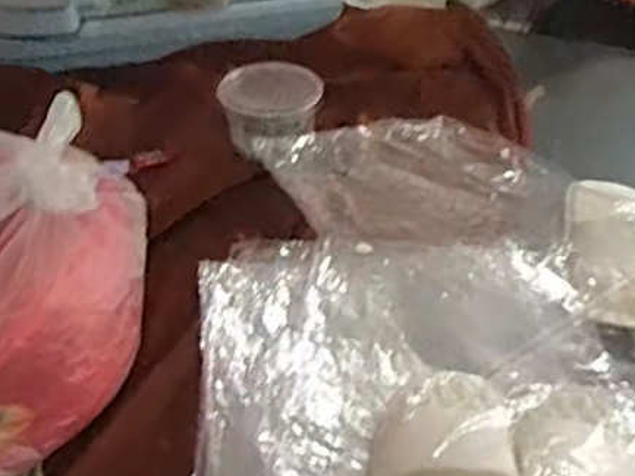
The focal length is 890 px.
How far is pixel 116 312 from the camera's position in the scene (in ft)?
2.288

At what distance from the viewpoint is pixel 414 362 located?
735 mm

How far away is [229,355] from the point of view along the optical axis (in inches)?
28.05

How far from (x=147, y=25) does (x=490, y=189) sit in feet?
1.688

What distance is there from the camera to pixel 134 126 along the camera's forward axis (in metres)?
1.011

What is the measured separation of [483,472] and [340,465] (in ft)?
0.361

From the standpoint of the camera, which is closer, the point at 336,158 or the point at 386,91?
the point at 336,158

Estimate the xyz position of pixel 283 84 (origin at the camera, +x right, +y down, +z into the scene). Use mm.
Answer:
(-36, -167, 959)

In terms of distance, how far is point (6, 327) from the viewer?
61.5 cm

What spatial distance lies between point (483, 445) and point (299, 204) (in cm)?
32.4

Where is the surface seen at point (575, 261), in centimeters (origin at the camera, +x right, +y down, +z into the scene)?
(22.9, 2.1, 78.6)

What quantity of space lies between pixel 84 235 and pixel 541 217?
1.424 ft

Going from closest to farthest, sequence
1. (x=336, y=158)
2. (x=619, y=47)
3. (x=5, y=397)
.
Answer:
1. (x=5, y=397)
2. (x=336, y=158)
3. (x=619, y=47)

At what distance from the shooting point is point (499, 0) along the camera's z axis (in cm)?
147.4

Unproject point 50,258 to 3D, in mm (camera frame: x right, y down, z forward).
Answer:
(-194, 14, 656)

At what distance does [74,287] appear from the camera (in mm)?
642

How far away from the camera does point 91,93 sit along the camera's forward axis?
1.051 metres

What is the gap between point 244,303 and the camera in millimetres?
755

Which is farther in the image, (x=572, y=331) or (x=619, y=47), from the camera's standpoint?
(x=619, y=47)

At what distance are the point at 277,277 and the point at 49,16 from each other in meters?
0.497

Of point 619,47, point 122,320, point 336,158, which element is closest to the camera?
point 122,320

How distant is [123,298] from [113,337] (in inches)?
1.29

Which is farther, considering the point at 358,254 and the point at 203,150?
the point at 203,150
